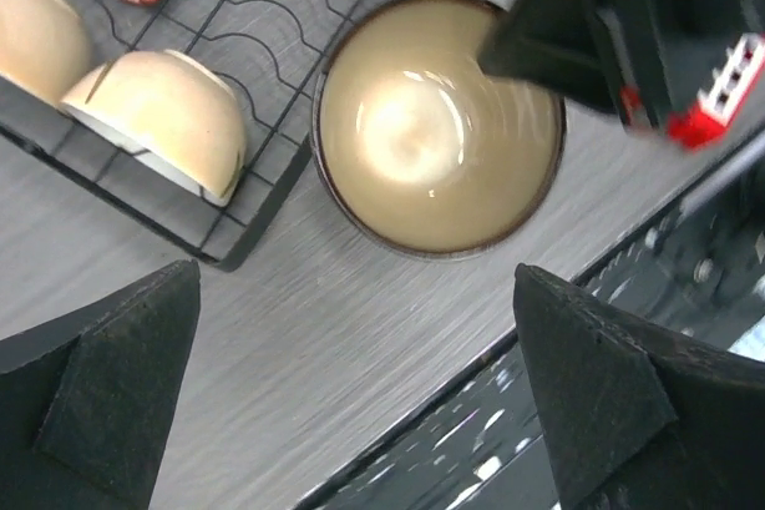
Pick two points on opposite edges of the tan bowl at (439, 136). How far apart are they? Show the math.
Real size ≈ 11.0 cm
Opposite edges: (363, 22), (505, 235)
Apparent size = sqrt((505 - 363)^2 + (235 - 22)^2) = 256 px
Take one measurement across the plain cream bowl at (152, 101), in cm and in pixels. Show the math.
Real size ≈ 9.7 cm
Opposite edges: (101, 67), (245, 161)
Apparent size = sqrt((245 - 101)^2 + (161 - 67)^2) = 172 px
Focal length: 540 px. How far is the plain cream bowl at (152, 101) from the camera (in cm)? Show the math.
Distance = focal length * real size / apparent size = 540 * 9.7 / 172 = 30.5 cm
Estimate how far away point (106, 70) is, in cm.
30.4
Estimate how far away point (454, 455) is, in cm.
38.4
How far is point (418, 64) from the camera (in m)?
0.257
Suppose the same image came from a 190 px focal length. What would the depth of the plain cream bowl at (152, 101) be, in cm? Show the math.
Distance = focal length * real size / apparent size = 190 * 9.7 / 172 = 10.7 cm
